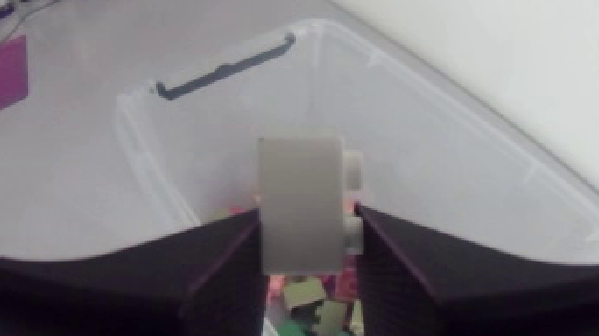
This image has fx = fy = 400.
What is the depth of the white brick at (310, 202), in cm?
10.7
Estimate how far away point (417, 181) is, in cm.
29.9
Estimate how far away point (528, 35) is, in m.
0.446
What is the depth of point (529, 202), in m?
0.219
